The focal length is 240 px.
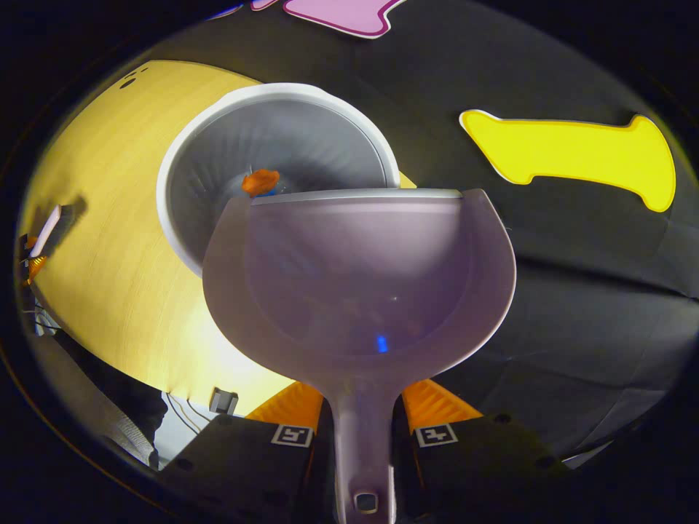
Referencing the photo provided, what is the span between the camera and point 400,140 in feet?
1.15

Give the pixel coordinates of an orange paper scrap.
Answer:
(260, 181)

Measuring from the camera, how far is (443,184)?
410 millimetres

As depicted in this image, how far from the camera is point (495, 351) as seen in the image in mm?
481

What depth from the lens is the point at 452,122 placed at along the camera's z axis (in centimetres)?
24.6

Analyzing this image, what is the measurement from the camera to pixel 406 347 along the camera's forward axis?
0.15 metres

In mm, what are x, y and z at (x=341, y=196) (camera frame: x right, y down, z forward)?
(-6, -56, 170)

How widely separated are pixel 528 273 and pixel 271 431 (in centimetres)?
60.2

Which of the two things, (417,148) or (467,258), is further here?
(417,148)

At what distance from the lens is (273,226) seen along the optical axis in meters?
0.18

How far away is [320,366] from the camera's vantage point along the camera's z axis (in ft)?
0.42

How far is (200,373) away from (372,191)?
481 mm

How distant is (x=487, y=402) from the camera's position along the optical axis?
17.90 inches

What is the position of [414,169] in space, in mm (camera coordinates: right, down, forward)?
(127, -211, 418)

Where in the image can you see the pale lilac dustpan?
(362,276)

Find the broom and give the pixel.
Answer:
(41, 241)

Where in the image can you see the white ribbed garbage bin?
[223, 183]

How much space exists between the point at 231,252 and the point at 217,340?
318 mm

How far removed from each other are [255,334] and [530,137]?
0.36m

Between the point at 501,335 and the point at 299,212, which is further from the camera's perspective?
the point at 501,335
